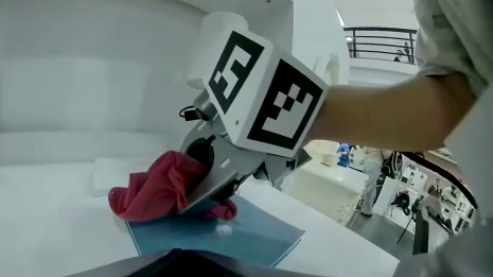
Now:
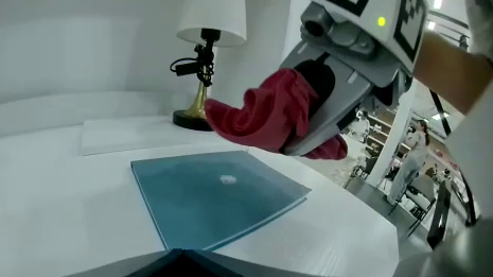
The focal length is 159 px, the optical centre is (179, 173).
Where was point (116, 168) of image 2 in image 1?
hidden
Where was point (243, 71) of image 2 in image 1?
hidden
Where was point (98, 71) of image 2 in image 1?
[110, 112]
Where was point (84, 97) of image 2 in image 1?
[96, 135]
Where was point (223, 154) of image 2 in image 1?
hidden
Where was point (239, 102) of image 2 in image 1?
hidden
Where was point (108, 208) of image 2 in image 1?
[116, 250]
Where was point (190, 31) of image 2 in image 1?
[196, 82]
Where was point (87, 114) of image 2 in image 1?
[98, 151]
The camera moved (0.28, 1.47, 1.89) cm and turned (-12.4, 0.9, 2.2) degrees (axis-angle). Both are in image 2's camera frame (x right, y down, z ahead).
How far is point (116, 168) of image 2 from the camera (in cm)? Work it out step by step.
Match in image 1: hidden, so can't triangulate
Estimated depth ≈ 20.9 cm
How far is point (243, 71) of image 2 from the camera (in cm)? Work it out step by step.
Match in image 1: hidden, so can't triangulate
Estimated depth ≈ 38.3 cm
